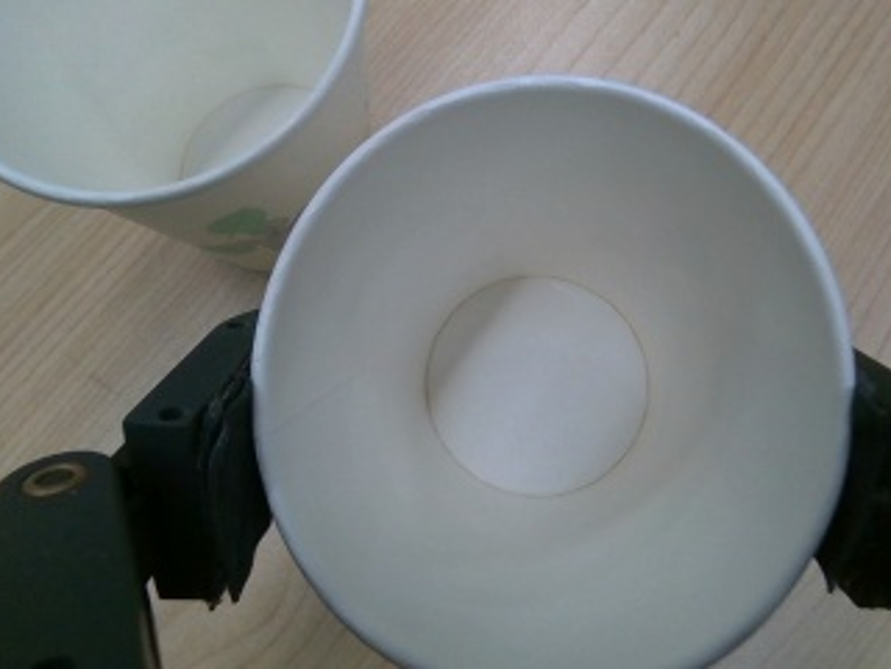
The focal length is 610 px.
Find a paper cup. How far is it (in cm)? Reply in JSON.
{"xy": [555, 377], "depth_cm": 13.2}
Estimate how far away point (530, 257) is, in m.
0.124
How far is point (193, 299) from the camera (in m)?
0.164
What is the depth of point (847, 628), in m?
0.148
